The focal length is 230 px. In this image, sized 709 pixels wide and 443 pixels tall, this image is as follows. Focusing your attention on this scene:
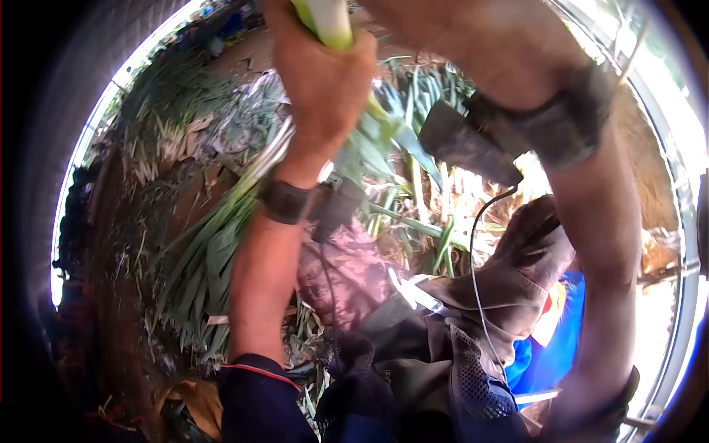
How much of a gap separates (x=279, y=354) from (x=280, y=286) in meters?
0.088

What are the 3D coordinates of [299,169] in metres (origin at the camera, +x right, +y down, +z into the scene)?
(-0.057, -0.045, 0.171)

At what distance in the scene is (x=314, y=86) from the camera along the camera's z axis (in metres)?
0.132

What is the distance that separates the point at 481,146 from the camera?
0.100 m

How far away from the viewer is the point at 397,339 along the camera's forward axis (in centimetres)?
41.1

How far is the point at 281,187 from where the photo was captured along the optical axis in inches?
6.94

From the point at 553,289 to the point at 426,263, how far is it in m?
0.504

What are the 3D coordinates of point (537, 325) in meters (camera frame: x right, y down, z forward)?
(0.579, 0.349, 0.570)

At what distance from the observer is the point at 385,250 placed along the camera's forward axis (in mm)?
783

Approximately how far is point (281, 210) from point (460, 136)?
150 mm

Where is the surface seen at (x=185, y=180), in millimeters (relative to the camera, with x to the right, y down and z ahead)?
(-1307, -321, 1189)

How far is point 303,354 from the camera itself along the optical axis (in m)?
0.766

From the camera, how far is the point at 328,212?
0.712 ft

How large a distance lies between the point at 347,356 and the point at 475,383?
25.5cm

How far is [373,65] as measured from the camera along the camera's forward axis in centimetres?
13.2

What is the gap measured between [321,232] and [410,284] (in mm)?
281

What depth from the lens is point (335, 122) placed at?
0.156 meters
